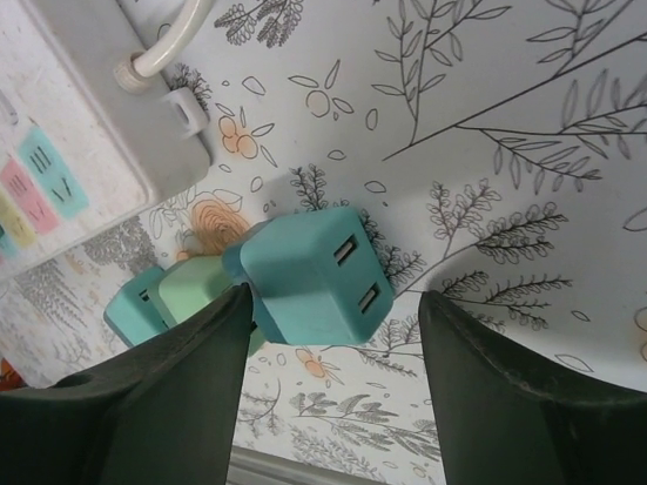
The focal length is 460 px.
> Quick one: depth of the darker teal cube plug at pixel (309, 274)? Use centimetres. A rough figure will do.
13 centimetres.
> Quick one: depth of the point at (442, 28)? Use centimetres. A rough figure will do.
10 centimetres.
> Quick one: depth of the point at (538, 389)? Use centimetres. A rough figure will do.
7 centimetres.
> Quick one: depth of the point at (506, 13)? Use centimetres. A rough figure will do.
9 centimetres.
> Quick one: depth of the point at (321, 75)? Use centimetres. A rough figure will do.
13 centimetres.
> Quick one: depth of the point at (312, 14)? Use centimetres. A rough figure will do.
12 centimetres.
